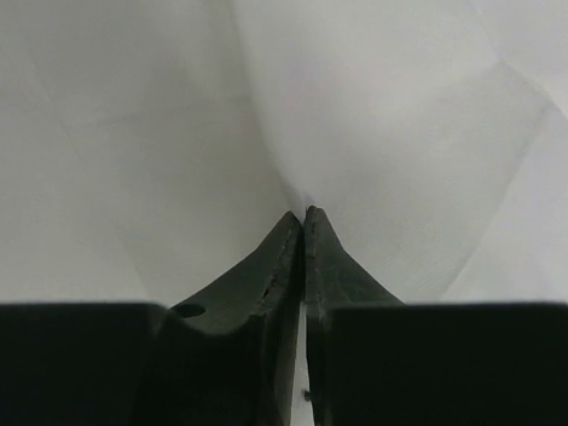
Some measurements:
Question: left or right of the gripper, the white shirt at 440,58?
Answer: For the white shirt at 440,58, it's right.

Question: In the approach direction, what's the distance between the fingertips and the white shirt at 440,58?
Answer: Something like 5.1 cm.

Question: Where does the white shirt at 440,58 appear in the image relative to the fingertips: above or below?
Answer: In the image, the white shirt at 440,58 is above the fingertips.

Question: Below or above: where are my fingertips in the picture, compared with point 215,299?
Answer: In the picture, the fingertips are above point 215,299.

